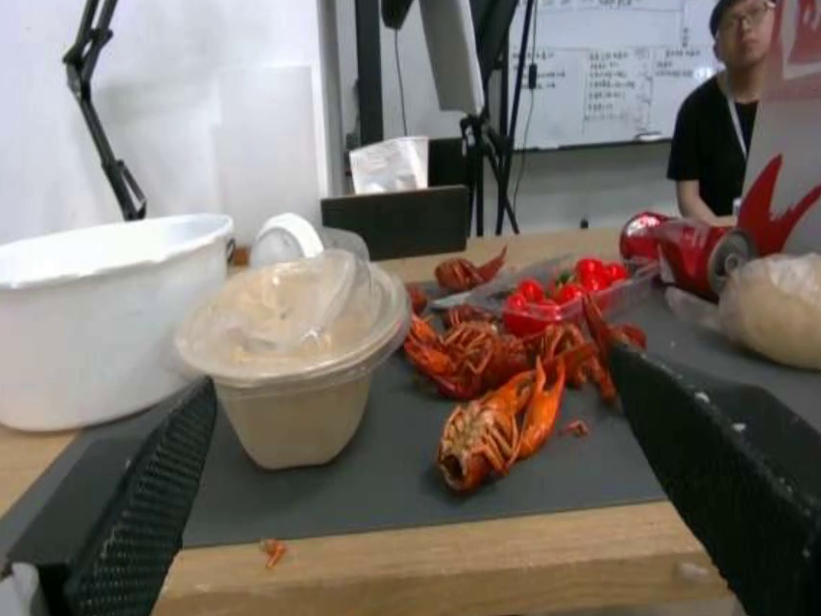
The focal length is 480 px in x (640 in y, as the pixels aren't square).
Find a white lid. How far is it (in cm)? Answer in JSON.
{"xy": [287, 238], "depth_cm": 44.8}
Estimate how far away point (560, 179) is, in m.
2.59
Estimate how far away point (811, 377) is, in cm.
32.6
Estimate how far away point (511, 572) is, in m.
0.21
